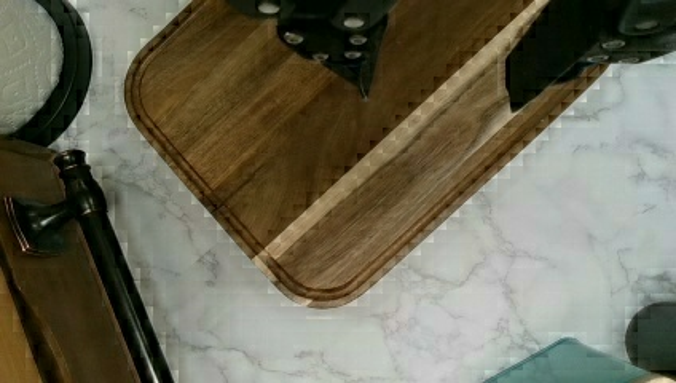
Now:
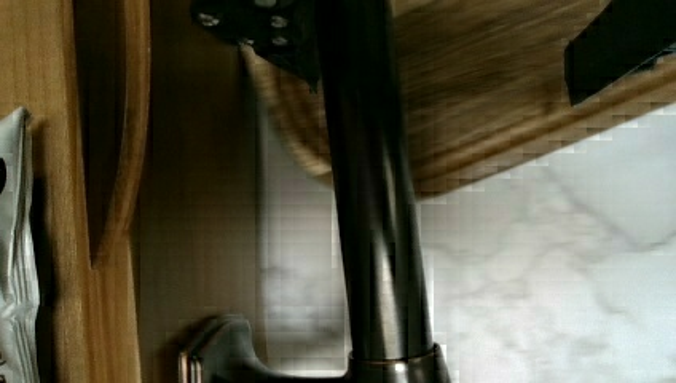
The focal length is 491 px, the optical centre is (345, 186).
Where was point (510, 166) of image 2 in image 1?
[389, 270]
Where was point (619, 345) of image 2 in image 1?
[462, 332]
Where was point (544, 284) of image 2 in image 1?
[422, 317]
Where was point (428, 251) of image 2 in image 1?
[367, 320]
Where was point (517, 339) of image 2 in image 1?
[419, 345]
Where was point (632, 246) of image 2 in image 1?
[452, 286]
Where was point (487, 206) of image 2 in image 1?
[386, 290]
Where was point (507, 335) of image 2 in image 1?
[414, 345]
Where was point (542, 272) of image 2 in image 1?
[419, 311]
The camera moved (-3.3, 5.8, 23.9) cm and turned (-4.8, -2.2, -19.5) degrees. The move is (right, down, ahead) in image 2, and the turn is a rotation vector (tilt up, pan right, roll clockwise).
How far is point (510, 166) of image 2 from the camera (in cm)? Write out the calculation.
In image 1: (389, 270)
Lens distortion: small
Without the rotation = (389, 270) rotated by (4.8, 2.2, 19.5) degrees = (384, 242)
Disparity in x = 384 − 510 = -126 px
Pixels from centre = 384 − 345 = 39 px
Depth = (focal length × move right − pixels from centre × move ahead) / disparity = (491 × (-3.3) − 39 × 23.9) / (-126) = (-1620.3 − 932.1) / (-126) = -2552.4 / (-126) = 20.3 cm
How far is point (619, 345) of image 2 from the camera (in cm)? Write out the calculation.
In image 1: (462, 332)
Lens distortion: small
Without the rotation = (462, 332) rotated by (4.8, 2.2, 19.5) degrees = (431, 323)
Disparity in x = 431 − 619 = -188 px
Pixels from centre = 431 − 345 = 86 px
Depth = (focal length × move right − pixels from centre × move ahead) / disparity = (491 × (-3.3) − 86 × 23.9) / (-188) = (-1620.3 − 2055.4) / (-188) = -3675.7 / (-188) = 19.6 cm
